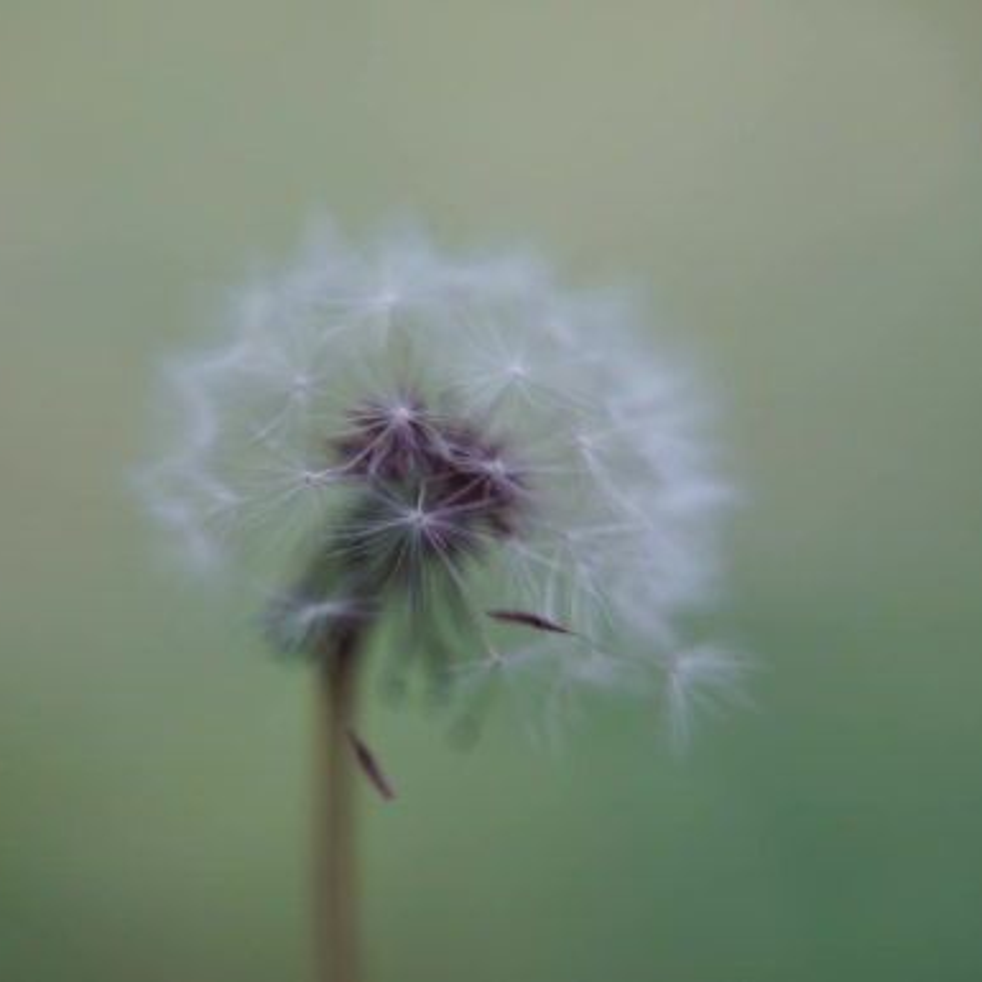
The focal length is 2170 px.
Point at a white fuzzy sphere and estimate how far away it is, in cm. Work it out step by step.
Position in the image: (455, 475)
Opposite edges: (179, 363), (710, 577)
Apparent size = sqrt((710 - 179)^2 + (577 - 363)^2) = 573 px
Real size ≈ 3.9 cm
Depth = focal length * real size / apparent size = 2170 * 3.9 / 573 = 14.8 cm
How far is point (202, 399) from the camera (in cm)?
15.2
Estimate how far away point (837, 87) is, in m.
0.157
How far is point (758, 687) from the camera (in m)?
0.155
